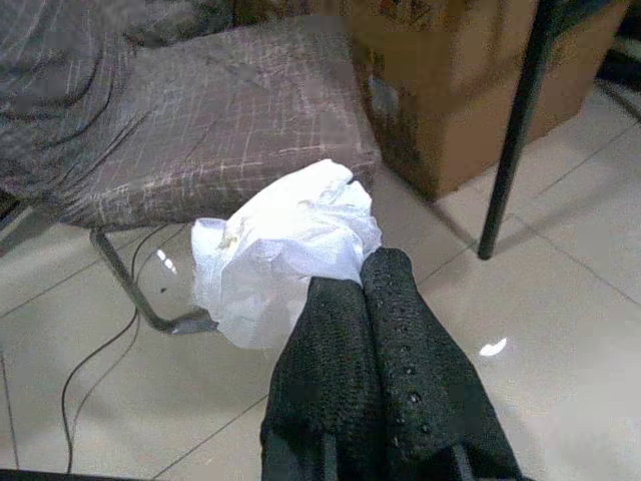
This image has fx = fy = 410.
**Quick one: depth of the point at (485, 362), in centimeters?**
70.6 centimeters.

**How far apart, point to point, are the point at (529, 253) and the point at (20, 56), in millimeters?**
862 millimeters.

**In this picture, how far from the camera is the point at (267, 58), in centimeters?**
60.1 centimeters.

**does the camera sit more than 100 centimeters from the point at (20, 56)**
No.

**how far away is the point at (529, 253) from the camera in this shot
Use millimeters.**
808 millimeters.

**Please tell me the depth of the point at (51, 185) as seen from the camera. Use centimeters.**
48.6 centimeters.

